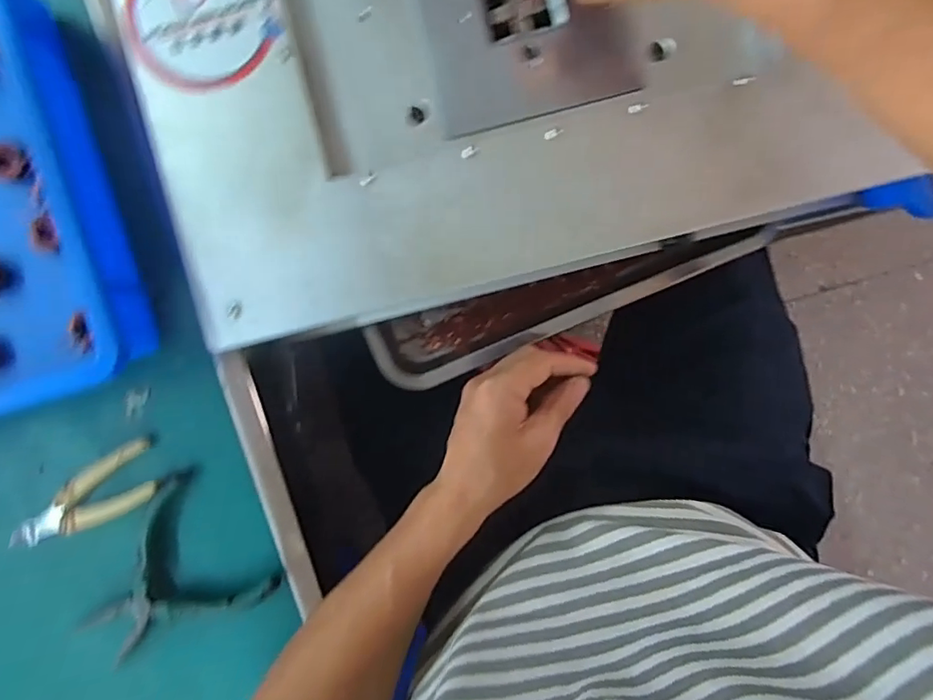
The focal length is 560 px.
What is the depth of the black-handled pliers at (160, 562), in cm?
41.0
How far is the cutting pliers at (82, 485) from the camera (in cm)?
41.2
